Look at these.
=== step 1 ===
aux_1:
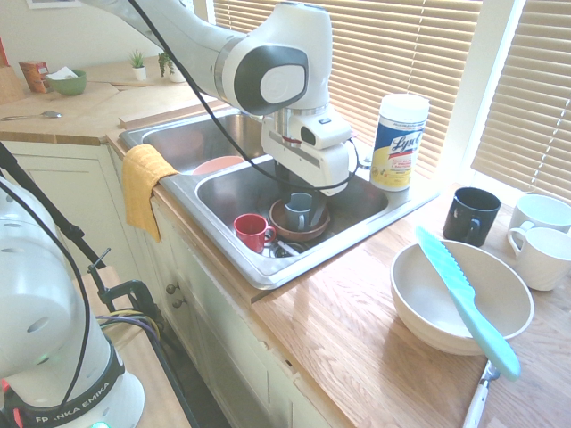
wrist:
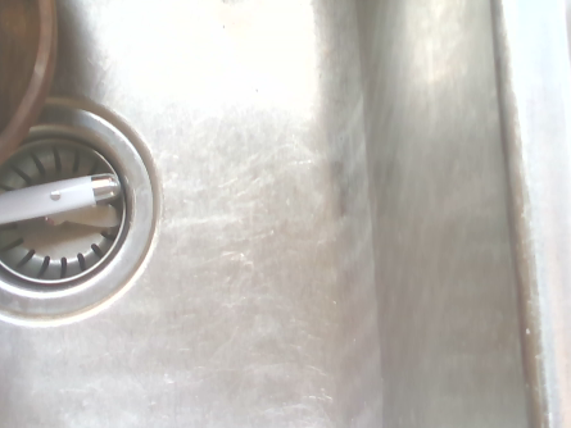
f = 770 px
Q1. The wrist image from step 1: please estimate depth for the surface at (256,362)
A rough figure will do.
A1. 33 centimeters

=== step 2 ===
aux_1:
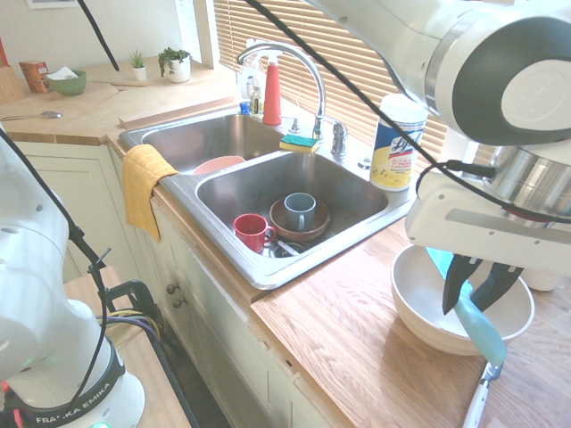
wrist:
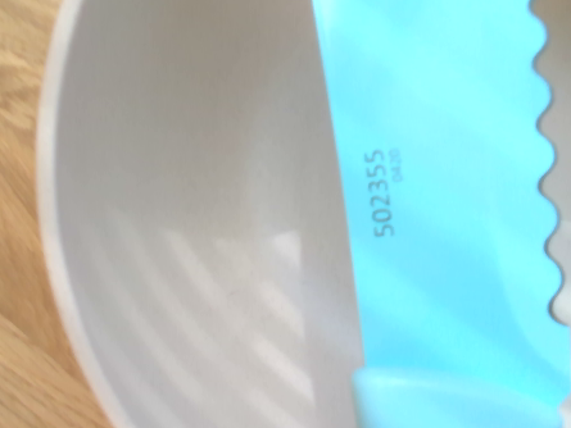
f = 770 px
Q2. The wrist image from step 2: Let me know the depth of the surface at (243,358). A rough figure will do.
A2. 20 centimeters

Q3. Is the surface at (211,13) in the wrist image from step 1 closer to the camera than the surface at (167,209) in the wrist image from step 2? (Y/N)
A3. N

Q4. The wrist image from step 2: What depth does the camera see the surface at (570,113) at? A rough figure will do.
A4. 22 centimeters

